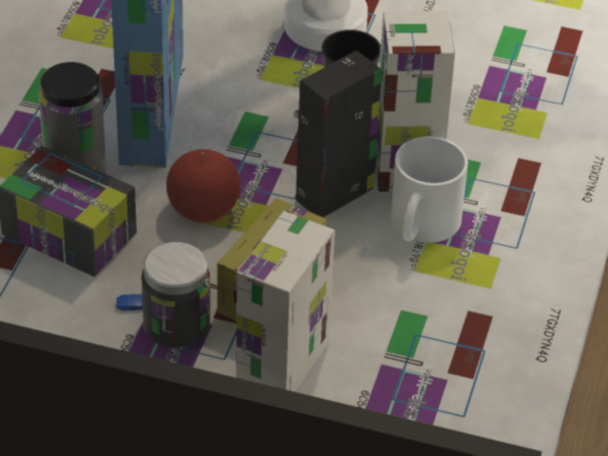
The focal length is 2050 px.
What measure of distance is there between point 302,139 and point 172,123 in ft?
0.725

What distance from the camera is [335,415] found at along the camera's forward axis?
1.646 m

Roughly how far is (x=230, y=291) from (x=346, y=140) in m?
0.223

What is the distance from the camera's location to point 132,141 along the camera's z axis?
7.660 feet

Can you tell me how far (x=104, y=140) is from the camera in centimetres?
239.3

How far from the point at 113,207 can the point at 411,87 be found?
0.349 m

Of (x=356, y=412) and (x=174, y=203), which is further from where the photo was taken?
(x=174, y=203)

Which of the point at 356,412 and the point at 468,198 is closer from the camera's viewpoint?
the point at 356,412

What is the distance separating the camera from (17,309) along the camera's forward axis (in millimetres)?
2195

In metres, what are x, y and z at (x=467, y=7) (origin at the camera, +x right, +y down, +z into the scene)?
(0.207, -0.279, 2.593)

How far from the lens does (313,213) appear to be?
2309mm

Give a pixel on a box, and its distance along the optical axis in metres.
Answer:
(284,303), 2.006 metres

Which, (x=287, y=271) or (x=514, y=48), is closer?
(x=287, y=271)

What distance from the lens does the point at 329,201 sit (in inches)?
90.50

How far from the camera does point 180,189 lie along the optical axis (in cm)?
225.2

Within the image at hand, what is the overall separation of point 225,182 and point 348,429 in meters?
0.657

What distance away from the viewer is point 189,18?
256.1cm

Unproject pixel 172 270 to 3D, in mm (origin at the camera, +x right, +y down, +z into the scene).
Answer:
(-135, 43, 2110)
